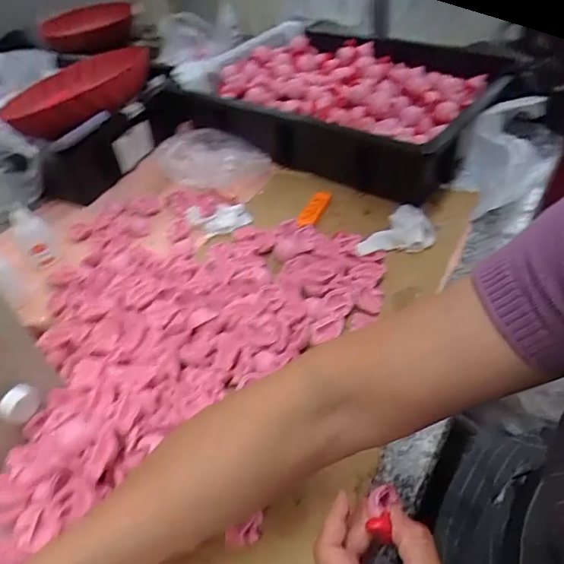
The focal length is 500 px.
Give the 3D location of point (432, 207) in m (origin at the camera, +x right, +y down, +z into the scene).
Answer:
(0.193, -0.096, 0.641)

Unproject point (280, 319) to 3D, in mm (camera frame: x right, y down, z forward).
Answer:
(-1, 38, 511)

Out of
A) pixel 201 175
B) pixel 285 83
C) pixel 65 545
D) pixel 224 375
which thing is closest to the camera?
pixel 65 545

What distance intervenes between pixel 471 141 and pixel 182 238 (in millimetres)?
396

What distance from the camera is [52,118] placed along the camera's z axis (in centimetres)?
73.3

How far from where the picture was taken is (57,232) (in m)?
0.65

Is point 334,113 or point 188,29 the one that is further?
point 188,29

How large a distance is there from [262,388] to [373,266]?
28.7cm

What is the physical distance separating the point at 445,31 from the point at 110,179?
2.010 feet

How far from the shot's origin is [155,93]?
79.2 cm

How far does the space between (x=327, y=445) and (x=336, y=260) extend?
28.0 centimetres

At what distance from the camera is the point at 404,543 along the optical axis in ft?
1.02

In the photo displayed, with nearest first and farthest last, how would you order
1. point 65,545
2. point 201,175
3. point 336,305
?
point 65,545, point 336,305, point 201,175

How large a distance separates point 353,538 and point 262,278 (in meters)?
0.29

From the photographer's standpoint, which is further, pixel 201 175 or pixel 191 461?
pixel 201 175

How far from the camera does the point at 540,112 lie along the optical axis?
2.439 ft

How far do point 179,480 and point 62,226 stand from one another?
1.578ft

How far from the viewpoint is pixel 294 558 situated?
0.36m

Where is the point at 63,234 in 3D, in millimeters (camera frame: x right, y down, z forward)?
(-288, -63, 659)

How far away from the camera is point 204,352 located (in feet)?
1.58

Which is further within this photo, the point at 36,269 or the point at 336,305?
the point at 36,269

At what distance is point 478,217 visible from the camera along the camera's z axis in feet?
2.00

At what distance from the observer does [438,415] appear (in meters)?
0.30
